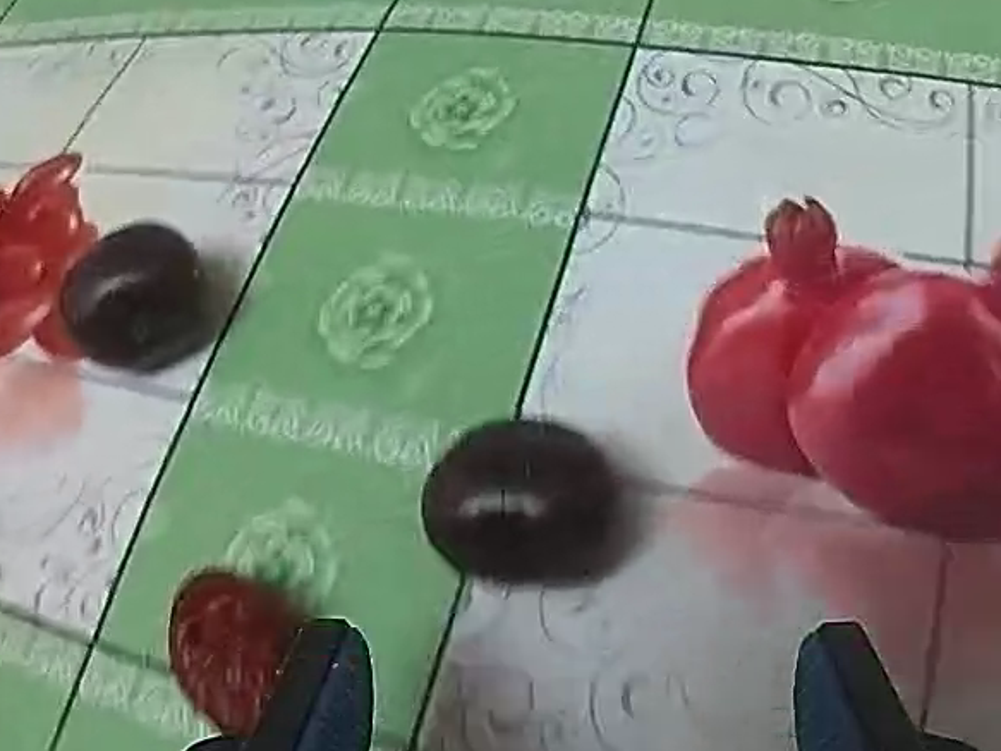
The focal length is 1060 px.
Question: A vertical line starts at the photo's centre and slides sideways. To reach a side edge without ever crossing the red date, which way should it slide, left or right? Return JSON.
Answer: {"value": "right"}

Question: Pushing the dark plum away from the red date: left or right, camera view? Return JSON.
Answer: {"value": "right"}

